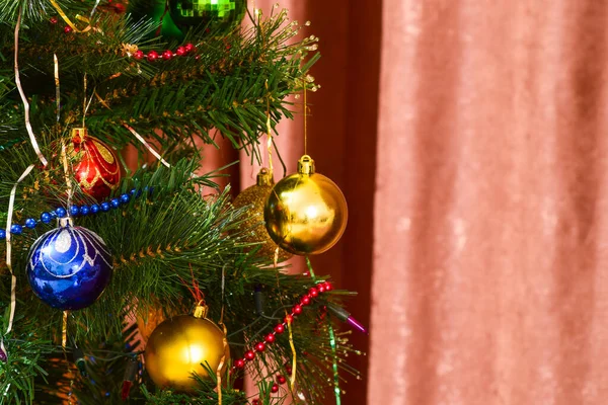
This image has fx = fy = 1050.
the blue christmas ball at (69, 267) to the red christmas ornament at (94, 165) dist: 119 mm
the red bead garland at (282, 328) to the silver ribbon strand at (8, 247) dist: 250 mm
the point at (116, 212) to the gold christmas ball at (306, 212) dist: 155 mm
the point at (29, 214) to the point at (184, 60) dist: 200 mm
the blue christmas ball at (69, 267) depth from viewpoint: 694 mm
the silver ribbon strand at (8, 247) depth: 689 mm
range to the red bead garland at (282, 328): 852 mm
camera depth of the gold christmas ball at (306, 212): 850 mm
